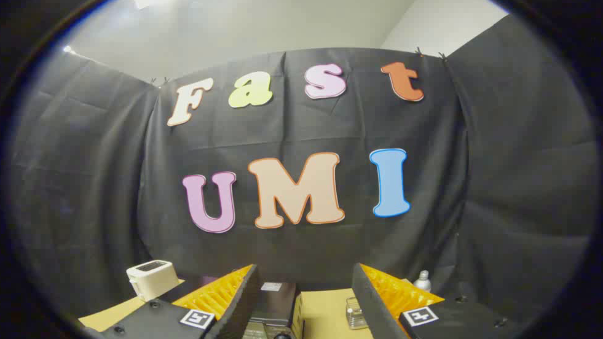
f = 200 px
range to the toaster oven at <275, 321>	27.4 centimetres.
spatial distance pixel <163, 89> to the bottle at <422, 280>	178.9 centimetres.
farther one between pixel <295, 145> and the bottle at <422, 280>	Pixel <295, 145>.
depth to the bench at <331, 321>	45.6 centimetres.
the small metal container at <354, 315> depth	40.3 centimetres.
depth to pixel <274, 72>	92.6 centimetres.
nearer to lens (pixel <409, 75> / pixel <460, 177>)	Pixel <460, 177>.
